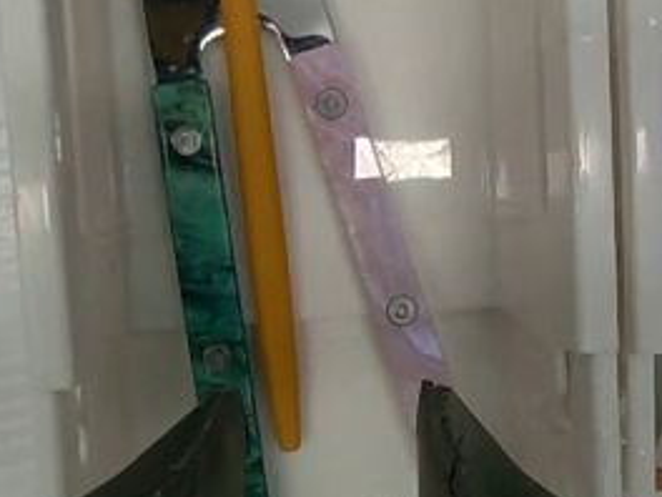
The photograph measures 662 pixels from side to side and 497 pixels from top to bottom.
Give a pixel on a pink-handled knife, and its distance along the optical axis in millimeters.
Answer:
[362,199], 211 millimeters

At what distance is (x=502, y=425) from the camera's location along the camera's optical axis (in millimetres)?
219

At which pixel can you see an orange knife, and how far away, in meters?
(231, 48), 0.204 meters

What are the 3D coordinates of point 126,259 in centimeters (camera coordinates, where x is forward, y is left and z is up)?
(20.8, 4.2, -0.2)

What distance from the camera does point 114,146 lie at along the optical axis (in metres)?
0.20

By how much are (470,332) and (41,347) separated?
0.321 feet

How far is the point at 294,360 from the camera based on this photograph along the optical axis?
0.700 feet

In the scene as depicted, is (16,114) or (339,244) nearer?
(16,114)

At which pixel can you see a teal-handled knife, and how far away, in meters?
(199,224), 0.207 meters

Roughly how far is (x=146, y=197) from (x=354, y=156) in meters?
0.04

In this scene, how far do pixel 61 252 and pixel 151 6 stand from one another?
68 millimetres

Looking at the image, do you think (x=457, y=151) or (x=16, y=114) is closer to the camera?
(x=16, y=114)

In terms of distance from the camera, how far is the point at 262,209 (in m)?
0.21

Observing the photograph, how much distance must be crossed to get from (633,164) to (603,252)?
0.050ft

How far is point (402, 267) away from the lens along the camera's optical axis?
0.698ft

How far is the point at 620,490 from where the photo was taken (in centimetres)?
16.7

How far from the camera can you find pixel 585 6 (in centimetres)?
15.9

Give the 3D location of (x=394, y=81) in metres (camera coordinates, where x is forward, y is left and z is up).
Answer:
(0.214, -0.014, 0.036)

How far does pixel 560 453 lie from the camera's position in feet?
0.60
